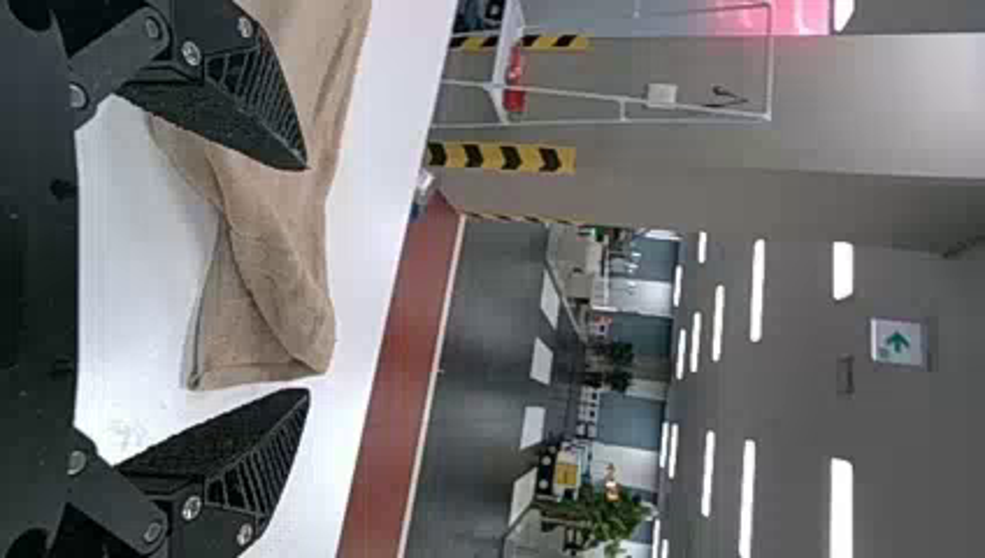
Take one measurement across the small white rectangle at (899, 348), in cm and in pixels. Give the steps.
Physical span ≈ 22.2 cm
Edges: (899, 322), (899, 363)
Span in the image = 363 − 322 = 41 px
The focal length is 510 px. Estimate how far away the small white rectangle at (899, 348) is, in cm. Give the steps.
Distance from the camera = focal length × physical span ÷ span in the image = 510 × 22.2 ÷ 41 = 276.1 cm
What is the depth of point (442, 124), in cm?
249.2
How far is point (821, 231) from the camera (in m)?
2.60
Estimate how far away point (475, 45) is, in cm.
259.3
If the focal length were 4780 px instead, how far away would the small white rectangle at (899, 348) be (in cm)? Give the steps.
Distance from the camera = focal length × physical span ÷ span in the image = 4780 × 22.2 ÷ 41 = 2588.2 cm
